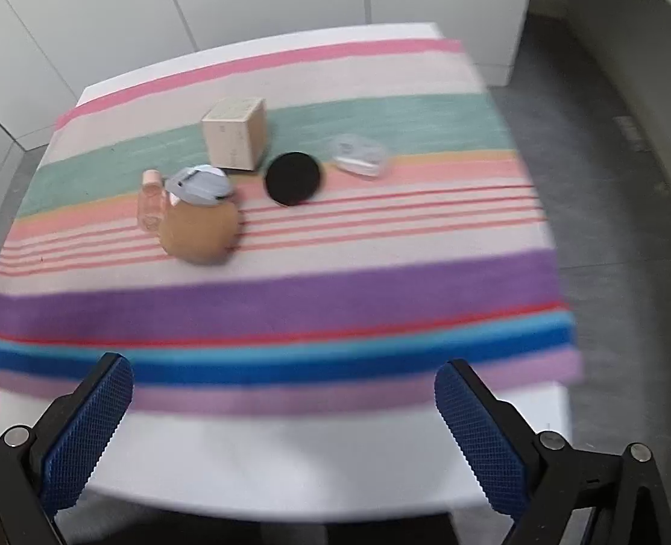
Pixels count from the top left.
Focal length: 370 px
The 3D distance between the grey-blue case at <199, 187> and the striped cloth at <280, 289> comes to 0.106 metres.
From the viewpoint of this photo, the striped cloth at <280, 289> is 0.288 metres away.
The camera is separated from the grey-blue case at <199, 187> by 0.285 metres.
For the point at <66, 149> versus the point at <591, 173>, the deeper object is the point at <591, 173>.
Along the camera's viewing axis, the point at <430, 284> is 0.282 metres out.
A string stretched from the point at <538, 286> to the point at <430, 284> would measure 0.095 metres.
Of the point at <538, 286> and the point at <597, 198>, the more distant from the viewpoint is the point at <597, 198>.
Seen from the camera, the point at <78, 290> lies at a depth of 0.297 metres.
